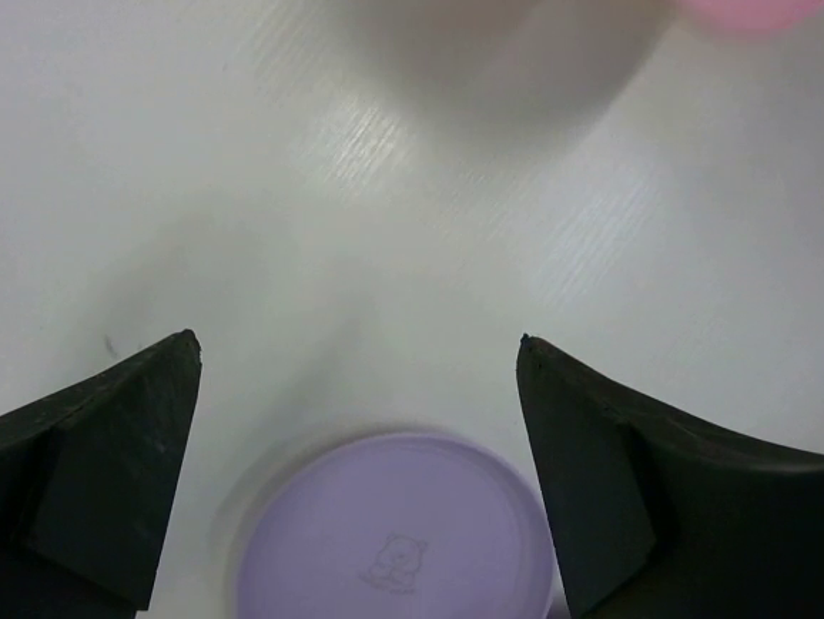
end effector lateral offset to the lilac plate at pixel x=402, y=528 = Right: 17 mm
remaining stroke from the fingertips to the lilac plate at pixel x=402, y=528 = 24 mm
